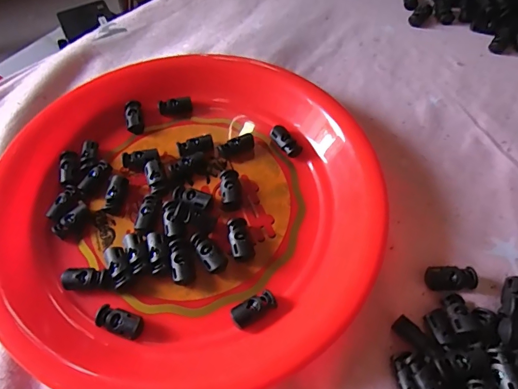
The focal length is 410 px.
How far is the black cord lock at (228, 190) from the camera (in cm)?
28.6
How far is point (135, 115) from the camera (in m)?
0.326
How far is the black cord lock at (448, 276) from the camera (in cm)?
25.0
